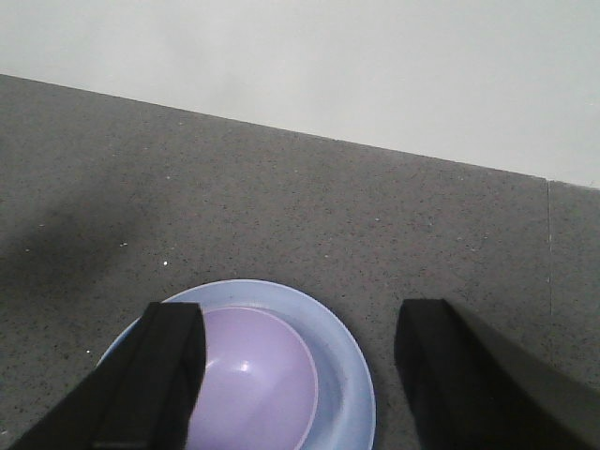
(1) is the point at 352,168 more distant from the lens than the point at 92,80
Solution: Nope.
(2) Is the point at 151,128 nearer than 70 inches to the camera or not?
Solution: Yep.
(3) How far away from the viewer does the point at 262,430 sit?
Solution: 14.0 inches.
